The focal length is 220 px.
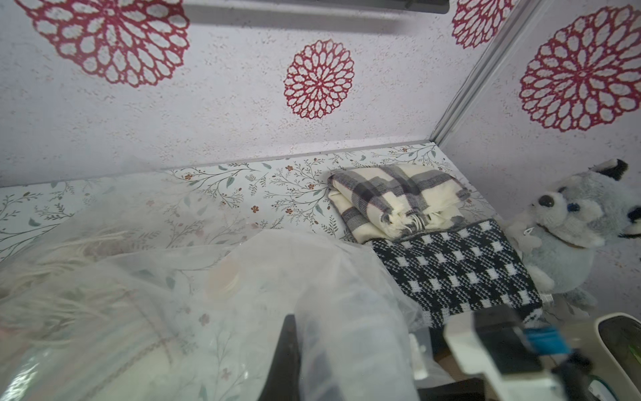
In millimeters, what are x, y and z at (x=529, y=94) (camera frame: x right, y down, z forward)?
(537, -234, 537)

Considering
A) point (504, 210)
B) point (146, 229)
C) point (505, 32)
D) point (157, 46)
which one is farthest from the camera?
point (504, 210)

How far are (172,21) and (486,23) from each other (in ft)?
2.18

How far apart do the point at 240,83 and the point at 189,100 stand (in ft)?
0.34

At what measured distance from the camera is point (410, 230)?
441 millimetres

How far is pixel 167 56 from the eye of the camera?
38.6cm

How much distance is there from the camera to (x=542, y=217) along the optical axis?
15.28 inches

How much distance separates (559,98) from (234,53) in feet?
2.29

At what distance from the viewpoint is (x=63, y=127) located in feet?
1.33

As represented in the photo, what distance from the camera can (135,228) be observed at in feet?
1.36

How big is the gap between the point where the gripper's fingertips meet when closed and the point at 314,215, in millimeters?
385

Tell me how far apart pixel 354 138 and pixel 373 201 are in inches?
11.61

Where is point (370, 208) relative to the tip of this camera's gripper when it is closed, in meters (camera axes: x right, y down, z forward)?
(0.117, -0.034, 0.316)

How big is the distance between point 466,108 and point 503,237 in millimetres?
401

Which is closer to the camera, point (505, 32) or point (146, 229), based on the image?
point (146, 229)

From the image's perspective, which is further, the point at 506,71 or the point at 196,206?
the point at 506,71

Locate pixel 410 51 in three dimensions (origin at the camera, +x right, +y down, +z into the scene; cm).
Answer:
(24.0, -31.9, 51.7)

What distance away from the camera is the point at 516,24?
52.0 cm

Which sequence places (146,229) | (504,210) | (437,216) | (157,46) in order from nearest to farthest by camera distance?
(157,46) → (146,229) → (437,216) → (504,210)

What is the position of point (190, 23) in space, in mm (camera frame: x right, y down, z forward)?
(-189, -268, 367)

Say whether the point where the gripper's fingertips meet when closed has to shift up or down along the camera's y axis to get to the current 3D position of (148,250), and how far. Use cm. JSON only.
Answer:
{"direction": "down", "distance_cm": 3.4}

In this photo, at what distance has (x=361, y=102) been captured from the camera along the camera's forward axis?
57.5 cm

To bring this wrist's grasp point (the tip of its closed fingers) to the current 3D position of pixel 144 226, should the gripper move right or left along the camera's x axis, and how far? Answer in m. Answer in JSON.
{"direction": "left", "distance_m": 0.302}

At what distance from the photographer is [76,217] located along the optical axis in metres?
0.41

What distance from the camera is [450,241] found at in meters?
0.43

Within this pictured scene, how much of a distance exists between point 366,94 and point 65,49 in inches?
22.12

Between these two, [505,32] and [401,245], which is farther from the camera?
[505,32]
